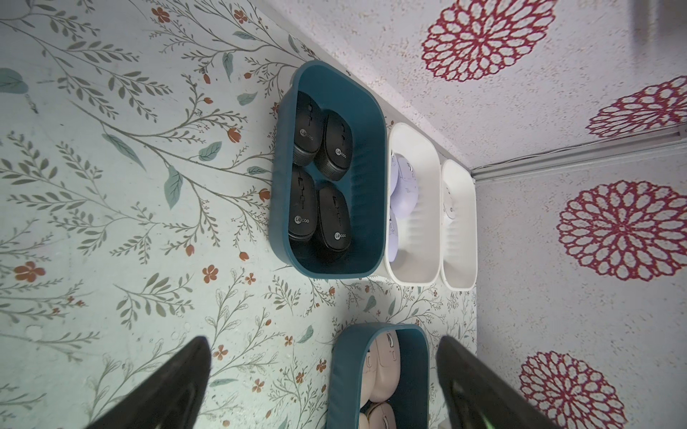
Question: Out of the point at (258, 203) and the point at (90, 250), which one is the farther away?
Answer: point at (258, 203)

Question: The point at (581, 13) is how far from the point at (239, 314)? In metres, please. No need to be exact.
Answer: 0.58

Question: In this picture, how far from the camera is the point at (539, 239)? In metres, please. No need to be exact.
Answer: 0.65

